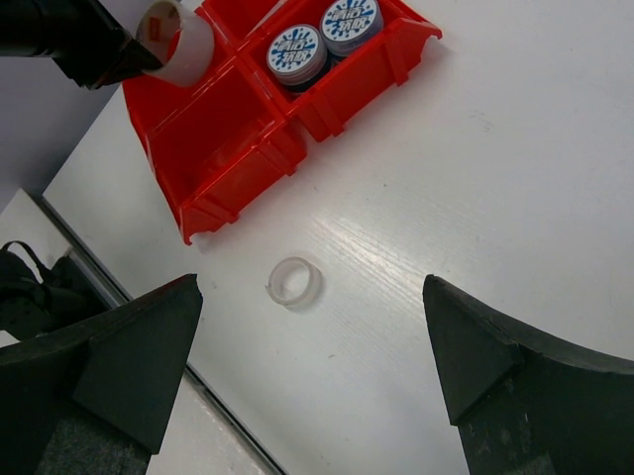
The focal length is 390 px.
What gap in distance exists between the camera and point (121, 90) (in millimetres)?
626

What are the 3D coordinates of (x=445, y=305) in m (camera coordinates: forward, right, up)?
(0.122, 0.037, -0.022)

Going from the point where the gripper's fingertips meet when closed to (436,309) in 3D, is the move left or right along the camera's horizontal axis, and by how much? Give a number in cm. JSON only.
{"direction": "right", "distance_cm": 4.3}

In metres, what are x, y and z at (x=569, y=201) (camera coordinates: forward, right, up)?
(0.333, 0.211, 0.029)

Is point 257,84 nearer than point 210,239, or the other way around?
point 257,84

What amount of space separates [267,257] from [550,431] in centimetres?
38.0

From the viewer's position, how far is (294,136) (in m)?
0.42

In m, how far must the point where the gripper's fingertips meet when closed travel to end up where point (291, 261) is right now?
0.27

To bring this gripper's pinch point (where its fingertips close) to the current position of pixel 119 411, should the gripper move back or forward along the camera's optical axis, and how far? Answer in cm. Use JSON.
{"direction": "back", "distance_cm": 5.7}

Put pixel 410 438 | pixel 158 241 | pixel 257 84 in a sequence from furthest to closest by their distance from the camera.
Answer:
1. pixel 158 241
2. pixel 257 84
3. pixel 410 438

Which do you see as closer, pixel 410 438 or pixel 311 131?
pixel 410 438

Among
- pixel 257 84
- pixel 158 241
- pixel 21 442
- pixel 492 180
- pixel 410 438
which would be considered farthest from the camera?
pixel 158 241

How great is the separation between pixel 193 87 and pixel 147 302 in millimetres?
389

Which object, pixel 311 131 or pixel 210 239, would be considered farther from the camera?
pixel 210 239

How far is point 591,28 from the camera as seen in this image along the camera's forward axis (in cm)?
37.0

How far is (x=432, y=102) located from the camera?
1.345 ft

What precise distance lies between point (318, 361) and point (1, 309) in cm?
32.3

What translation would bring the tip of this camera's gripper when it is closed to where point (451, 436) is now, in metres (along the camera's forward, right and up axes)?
(0.166, 0.109, -0.147)

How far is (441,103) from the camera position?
406 mm

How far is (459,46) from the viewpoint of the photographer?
0.42m

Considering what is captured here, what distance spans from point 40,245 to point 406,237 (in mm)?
545

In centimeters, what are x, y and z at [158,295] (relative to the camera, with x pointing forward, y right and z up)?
(11.7, -5.1, -1.8)

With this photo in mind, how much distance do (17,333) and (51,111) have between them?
38.5cm

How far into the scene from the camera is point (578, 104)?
0.35 meters

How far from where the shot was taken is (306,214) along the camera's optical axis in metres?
0.43

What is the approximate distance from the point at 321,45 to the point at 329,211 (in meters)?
0.17

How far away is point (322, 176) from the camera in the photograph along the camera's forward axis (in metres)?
0.43
